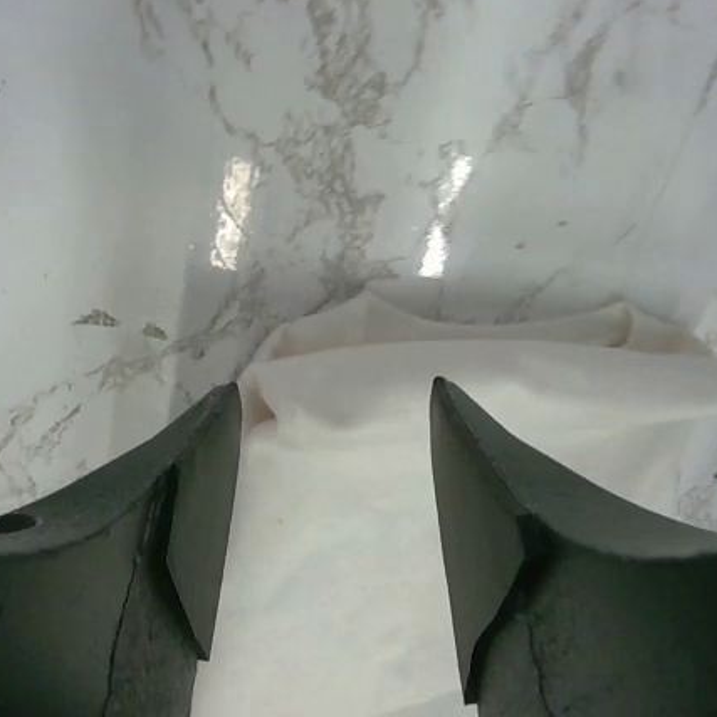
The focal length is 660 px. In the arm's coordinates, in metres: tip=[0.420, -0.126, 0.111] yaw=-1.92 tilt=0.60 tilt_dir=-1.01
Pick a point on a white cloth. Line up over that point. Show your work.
White cloth: pixel (333, 628)
Where the gripper would land: (226, 265)
Error right in the image ≈ 0.027 m
Error up in the image ≈ -0.158 m
Image right, in the arm's axes = (cos(yaw), sin(yaw)) = (cos(-1.92), sin(-1.92)) = (-0.342, -0.940)
Image up, in the arm's axes = (-sin(yaw), cos(yaw)) = (0.940, -0.342)
Move = error right × image right + error up × image up = 0.027 × (-0.342, -0.940) + (-0.158) × (0.940, -0.342) = (-0.158, 0.029) m
Target = tip + move = (0.420, -0.126) + (-0.158, 0.029) = (0.262, -0.097) m
Length of the move = √((-0.158)² + 0.029²) = 0.161 m
Lined up to begin with (within 0.02 m)? 0.161 ≥ 0.02, so no
